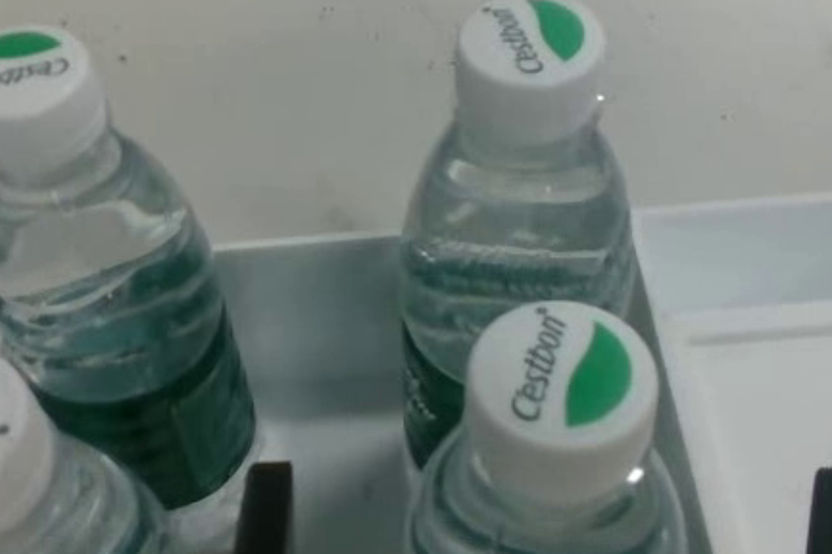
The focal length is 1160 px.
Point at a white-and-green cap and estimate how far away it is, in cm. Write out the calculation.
Location: (563, 381)
Opposite edges: (552, 502), (570, 303)
Apparent span = sqrt((570 - 552)^2 + (502 - 303)^2) = 200 px
Real span: about 3.6 cm
Depth = focal length * real span / apparent span = 1160 * 3.6 / 200 = 20.9 cm
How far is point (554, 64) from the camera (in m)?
0.239
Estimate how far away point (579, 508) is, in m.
0.211
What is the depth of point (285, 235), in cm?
46.5
